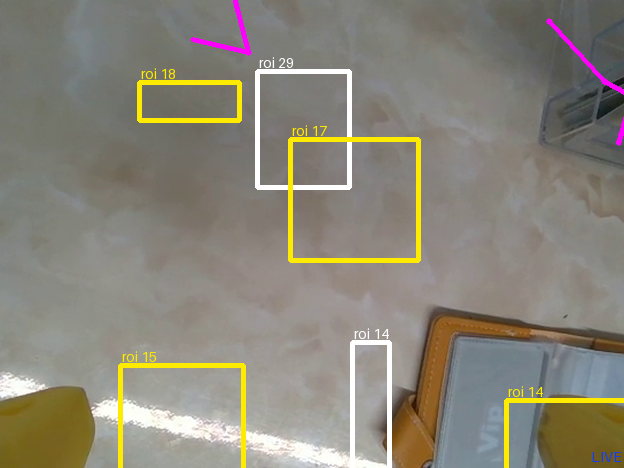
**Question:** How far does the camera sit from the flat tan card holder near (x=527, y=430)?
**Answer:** From where the picture was taken, the flat tan card holder near (x=527, y=430) is about 22.6 cm away.

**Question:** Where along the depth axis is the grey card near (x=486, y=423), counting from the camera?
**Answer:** The camera is separated from the grey card near (x=486, y=423) by 21.9 cm.

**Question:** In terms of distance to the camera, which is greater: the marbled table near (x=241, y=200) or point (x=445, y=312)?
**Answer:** Depth comparison of the marbled table near (x=241, y=200) and point (x=445, y=312): the farther is point (x=445, y=312).

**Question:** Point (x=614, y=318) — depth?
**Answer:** In camera coordinates, point (x=614, y=318) has a depth of 25.3 cm.

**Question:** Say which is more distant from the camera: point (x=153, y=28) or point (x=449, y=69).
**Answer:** Of point (x=153, y=28) and point (x=449, y=69), the one sitting further away is point (x=449, y=69).

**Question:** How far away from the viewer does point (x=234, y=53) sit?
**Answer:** Point (x=234, y=53) sits 18.8 cm from the camera.

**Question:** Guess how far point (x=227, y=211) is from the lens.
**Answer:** From the lens, point (x=227, y=211) is about 19.0 cm away.

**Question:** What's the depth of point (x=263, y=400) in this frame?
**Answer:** The photo places point (x=263, y=400) at a depth of 19.7 cm.

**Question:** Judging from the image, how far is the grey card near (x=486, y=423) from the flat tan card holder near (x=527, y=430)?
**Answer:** Straight-line distance, the grey card near (x=486, y=423) to the flat tan card holder near (x=527, y=430): 2.6 cm.

